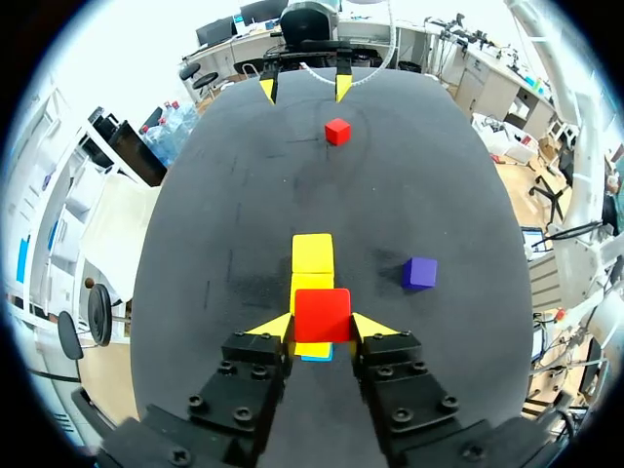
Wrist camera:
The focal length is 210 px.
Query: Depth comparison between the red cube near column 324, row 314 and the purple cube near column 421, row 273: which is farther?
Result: the purple cube
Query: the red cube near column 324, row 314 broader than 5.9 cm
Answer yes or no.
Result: no
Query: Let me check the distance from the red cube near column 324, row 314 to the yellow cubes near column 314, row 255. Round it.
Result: around 6 cm
